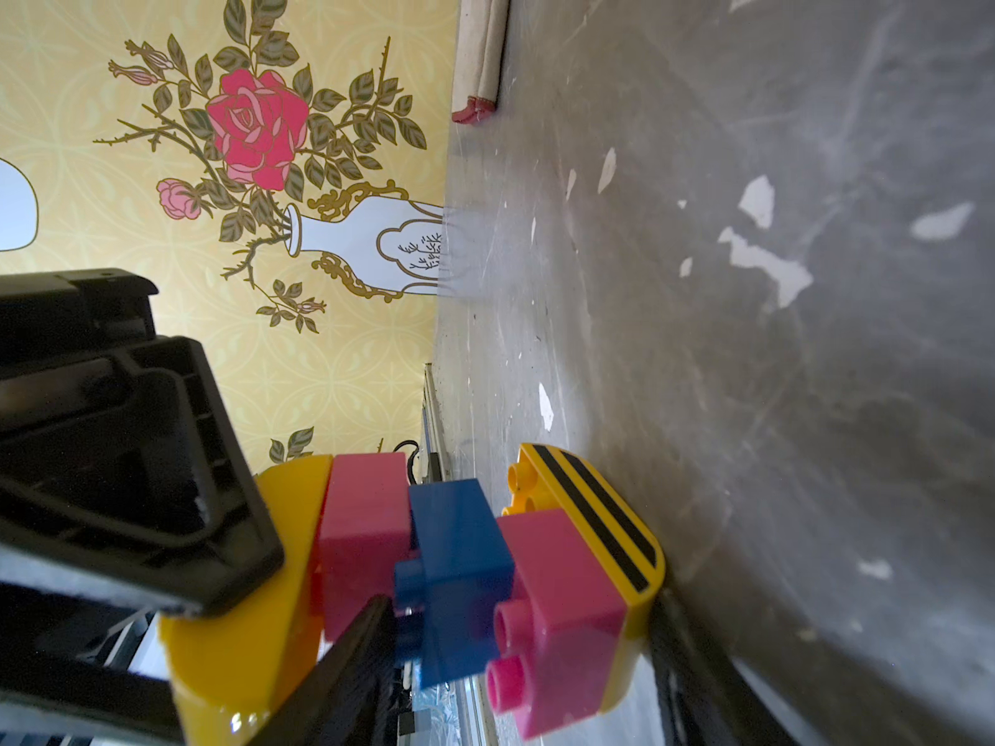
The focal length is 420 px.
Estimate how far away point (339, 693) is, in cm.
6.9
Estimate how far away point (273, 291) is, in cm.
59.1
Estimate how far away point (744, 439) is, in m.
0.066
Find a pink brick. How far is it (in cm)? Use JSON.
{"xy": [364, 537], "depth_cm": 8.9}
